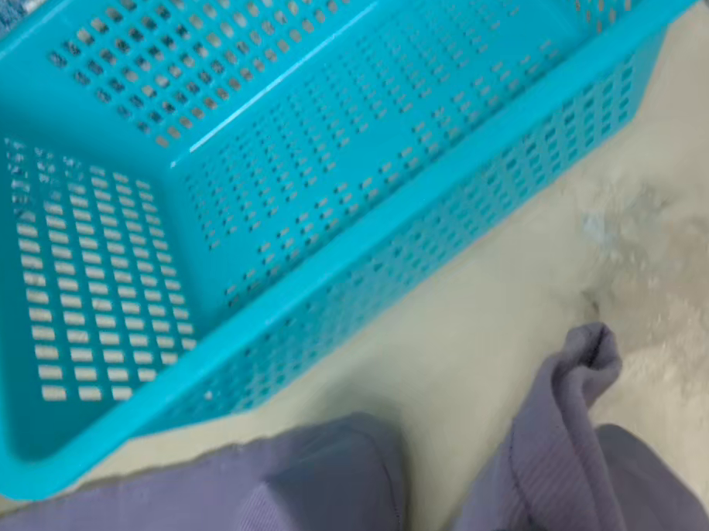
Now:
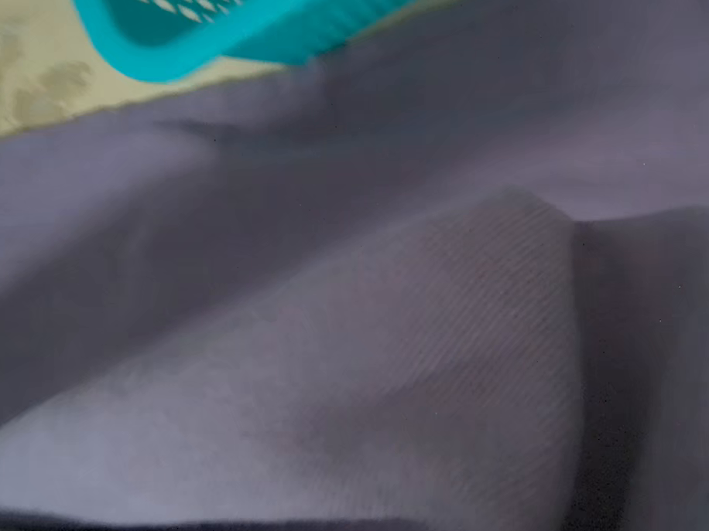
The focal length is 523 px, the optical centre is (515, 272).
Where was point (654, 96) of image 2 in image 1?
[623, 392]
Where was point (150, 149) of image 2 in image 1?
[105, 516]
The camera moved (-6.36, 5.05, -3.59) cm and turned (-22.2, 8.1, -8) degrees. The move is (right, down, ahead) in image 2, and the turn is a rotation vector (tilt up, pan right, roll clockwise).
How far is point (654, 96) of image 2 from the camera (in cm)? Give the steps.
In image 1: (623, 392)
Lens distortion: small, but non-square pixels can throw off triangulation
Depth by eye ≈ 29.3 cm
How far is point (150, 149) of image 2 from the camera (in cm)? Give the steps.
In image 1: (105, 516)
Lens distortion: small, but non-square pixels can throw off triangulation
Depth by eye ≈ 32.6 cm
